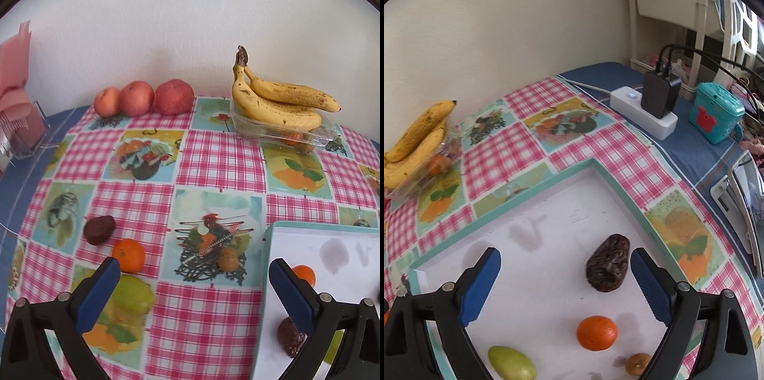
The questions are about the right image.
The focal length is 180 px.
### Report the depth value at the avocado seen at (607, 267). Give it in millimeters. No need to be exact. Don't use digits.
one hundred thirty-seven millimetres

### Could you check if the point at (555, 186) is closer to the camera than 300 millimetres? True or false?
true

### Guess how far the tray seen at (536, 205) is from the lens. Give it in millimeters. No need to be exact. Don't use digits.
two hundred six millimetres

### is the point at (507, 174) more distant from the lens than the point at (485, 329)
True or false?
true

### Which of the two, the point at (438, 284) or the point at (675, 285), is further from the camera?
the point at (438, 284)

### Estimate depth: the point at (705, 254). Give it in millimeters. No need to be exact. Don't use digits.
one hundred fifty-eight millimetres

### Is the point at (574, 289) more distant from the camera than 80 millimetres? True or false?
true

